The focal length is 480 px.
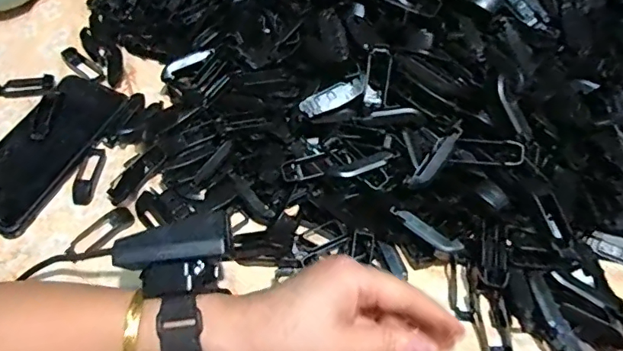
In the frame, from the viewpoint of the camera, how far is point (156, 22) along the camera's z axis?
47.5 centimetres

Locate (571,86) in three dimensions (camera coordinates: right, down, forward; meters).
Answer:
(0.187, -0.066, 0.388)

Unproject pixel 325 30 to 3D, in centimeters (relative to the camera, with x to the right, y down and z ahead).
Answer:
(0.9, -12.0, 40.2)

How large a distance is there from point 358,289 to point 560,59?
0.825 ft

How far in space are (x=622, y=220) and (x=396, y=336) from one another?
0.22 meters

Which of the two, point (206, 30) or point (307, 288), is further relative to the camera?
point (206, 30)

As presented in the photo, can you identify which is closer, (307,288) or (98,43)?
(307,288)

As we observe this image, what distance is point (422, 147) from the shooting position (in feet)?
1.27

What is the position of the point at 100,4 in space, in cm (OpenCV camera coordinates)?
(-23.9, -19.4, 50.9)

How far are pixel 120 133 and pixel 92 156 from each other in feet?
0.10

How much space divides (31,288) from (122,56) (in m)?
0.26

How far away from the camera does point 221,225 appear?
28.1cm

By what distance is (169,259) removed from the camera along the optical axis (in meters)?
0.27

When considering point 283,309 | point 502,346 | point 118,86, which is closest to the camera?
point 283,309

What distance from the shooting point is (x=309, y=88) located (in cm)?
40.2

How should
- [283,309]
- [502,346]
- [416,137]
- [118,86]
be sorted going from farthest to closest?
[118,86] → [416,137] → [502,346] → [283,309]

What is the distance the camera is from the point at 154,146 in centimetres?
38.4

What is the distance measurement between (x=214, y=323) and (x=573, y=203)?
266 millimetres

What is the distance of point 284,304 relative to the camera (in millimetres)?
270

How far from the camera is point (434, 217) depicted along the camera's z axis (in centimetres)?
37.4

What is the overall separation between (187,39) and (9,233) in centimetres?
24.4

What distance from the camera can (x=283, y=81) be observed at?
40.3cm

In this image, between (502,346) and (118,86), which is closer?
(502,346)
